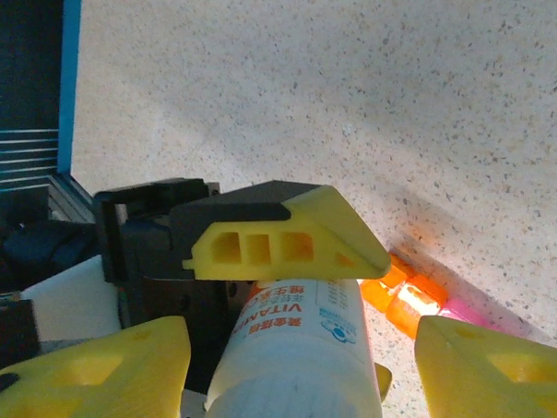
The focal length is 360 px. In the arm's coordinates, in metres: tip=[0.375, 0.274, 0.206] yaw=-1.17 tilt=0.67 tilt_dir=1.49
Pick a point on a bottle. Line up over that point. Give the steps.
Bottle: pixel (296, 362)
Where the gripper would land: (301, 334)
Error right in the picture ≈ 0.007 m
Error up in the picture ≈ 0.000 m
Picture right, in the arm's axes = (cos(yaw), sin(yaw)) = (cos(-1.17), sin(-1.17)) = (0.390, -0.921)
Picture up, in the arm's axes = (-sin(yaw), cos(yaw)) = (0.921, 0.390)
Move = error right × picture right + error up × picture up = 0.007 × (0.390, -0.921) + 0.000 × (0.921, 0.390) = (0.003, -0.006) m
Target = tip + move = (0.375, 0.274) + (0.003, -0.006) = (0.378, 0.268) m
Length of the move = √(0.003² + (-0.006)²) = 0.007 m
Lined up before moving (within 0.02 m)? 0.007 < 0.02, so yes
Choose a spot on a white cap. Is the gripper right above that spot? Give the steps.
White cap: pixel (273, 395)
Where the gripper would land: (301, 334)
Error right in the picture ≈ 0.007 m, ignoring height (the point only appears left of the landing spot because of the viewpoint)
Error up in the picture ≈ -0.002 m
Picture right, in the arm's axes = (cos(yaw), sin(yaw)) = (cos(-1.17), sin(-1.17)) = (0.390, -0.921)
Picture up, in the arm's axes = (-sin(yaw), cos(yaw)) = (0.921, 0.390)
Move = error right × picture right + error up × picture up = 0.007 × (0.390, -0.921) + (-0.002) × (0.921, 0.390) = (0.001, -0.007) m
Target = tip + move = (0.375, 0.274) + (0.001, -0.007) = (0.376, 0.267) m
Length of the move = √(0.001² + (-0.007)²) = 0.007 m
Lined up (within 0.02 m)? 0.007 < 0.02, so yes
